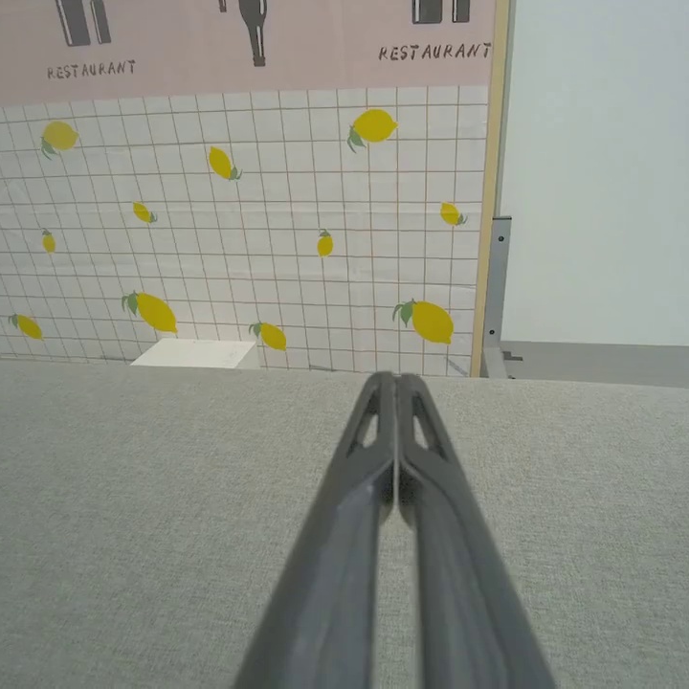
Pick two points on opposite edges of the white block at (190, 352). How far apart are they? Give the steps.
True size ≈ 24.4 cm
Opposite edges: (146, 351), (259, 355)
Apparent size = sqrt((259 - 146)^2 + (355 - 351)^2) = 113 px
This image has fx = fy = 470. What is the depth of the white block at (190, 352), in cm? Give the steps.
Depth = focal length * true size / apparent size = 470 * 24.4 / 113 = 101.5 cm
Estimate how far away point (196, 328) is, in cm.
103.7
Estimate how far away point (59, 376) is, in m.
0.470
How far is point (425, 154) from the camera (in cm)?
80.9
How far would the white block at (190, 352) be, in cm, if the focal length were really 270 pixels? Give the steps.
Depth = focal length * true size / apparent size = 270 * 24.4 / 113 = 58.3 cm
